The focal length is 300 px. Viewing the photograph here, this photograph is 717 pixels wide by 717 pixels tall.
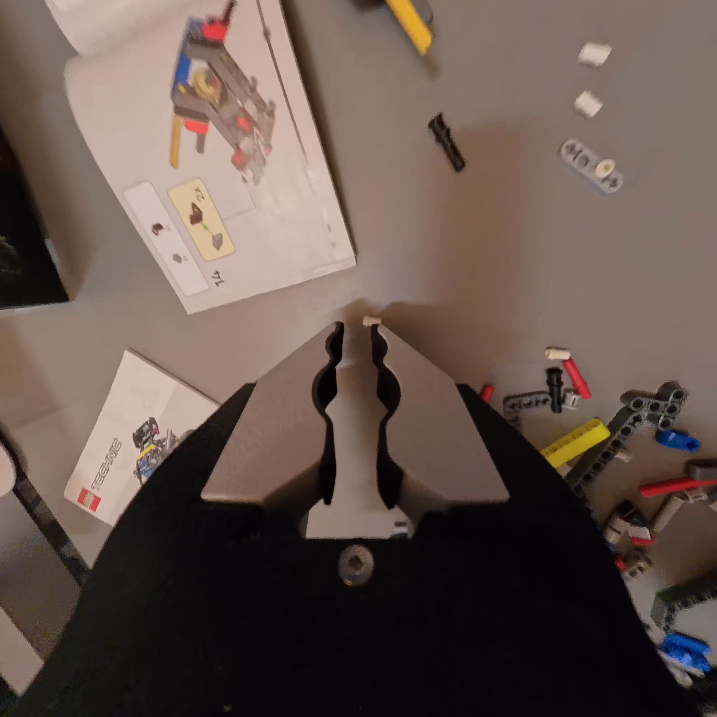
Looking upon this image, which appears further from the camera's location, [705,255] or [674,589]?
[674,589]

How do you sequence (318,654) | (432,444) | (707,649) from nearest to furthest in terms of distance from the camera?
(318,654), (432,444), (707,649)

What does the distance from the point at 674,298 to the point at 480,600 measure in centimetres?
17.8

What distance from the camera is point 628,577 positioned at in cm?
17.6

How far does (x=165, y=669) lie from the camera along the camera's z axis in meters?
0.040

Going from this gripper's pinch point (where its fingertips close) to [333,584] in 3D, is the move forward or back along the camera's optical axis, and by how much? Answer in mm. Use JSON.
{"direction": "back", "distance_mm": 105}

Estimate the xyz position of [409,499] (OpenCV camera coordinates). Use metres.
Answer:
(0.012, 0.033, 0.071)

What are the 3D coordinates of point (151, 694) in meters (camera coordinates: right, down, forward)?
(-0.026, 0.042, 0.038)

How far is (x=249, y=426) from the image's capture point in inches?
3.19

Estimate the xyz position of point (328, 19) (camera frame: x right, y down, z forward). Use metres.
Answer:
(-0.013, -0.148, 0.132)

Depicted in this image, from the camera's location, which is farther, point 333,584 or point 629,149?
point 629,149

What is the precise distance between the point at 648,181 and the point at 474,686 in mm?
192

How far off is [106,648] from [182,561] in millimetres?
13

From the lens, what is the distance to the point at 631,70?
0.408ft

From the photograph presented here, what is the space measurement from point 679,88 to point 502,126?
0.069 meters

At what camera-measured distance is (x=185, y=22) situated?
123 mm

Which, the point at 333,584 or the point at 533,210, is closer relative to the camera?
the point at 333,584

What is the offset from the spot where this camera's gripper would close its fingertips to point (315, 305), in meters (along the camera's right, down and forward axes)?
(-0.024, -0.015, 0.014)

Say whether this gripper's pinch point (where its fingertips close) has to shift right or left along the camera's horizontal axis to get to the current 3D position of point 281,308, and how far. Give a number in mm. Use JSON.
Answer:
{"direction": "left", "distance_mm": 43}

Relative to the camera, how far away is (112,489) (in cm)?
20.9

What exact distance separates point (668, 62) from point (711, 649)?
327 mm

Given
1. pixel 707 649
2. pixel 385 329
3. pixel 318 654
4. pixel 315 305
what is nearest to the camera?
pixel 318 654

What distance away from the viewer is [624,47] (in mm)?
123

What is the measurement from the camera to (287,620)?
44mm

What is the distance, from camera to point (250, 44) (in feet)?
0.392

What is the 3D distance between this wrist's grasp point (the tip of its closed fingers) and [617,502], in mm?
181

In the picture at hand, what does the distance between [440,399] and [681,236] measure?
14.8 centimetres
